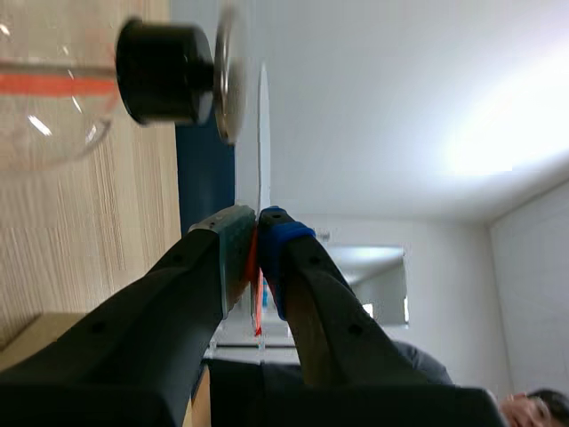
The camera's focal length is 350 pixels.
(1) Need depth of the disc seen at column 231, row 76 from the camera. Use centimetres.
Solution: About 11.9cm from the camera.
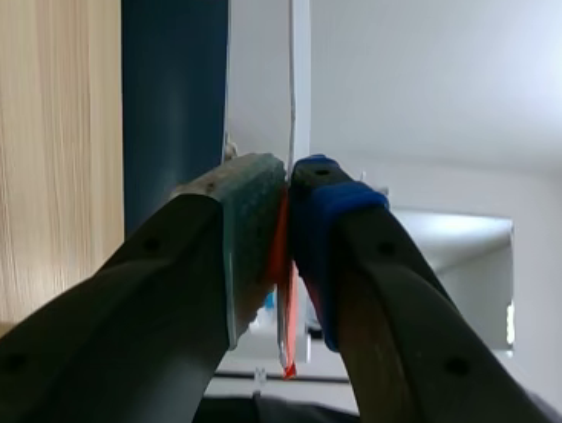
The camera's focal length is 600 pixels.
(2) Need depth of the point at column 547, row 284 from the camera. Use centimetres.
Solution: About 252.9cm from the camera.
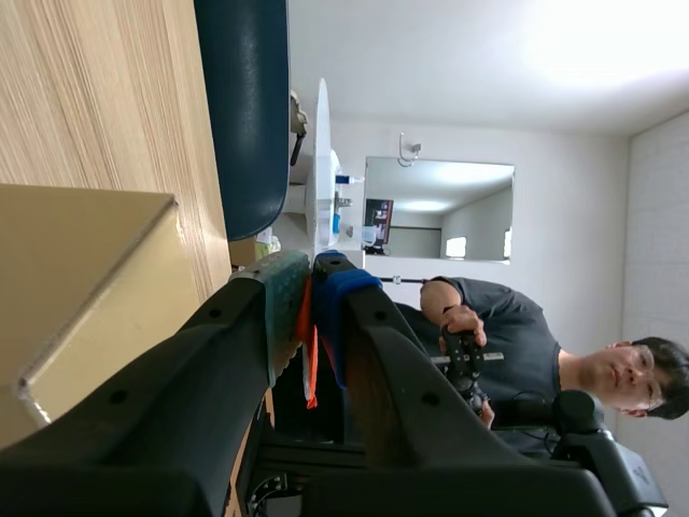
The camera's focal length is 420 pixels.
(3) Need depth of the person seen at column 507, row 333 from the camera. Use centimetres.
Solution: About 105.1cm from the camera.
